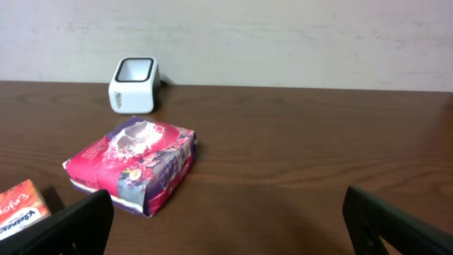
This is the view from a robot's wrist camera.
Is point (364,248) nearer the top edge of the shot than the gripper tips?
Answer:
no
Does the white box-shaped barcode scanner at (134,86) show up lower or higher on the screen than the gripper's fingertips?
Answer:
higher
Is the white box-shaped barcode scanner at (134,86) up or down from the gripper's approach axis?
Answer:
down
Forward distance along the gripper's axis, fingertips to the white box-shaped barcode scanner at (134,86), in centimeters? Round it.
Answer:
37 cm
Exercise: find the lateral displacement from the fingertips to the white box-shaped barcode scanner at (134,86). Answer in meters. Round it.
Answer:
0.18 m to the left
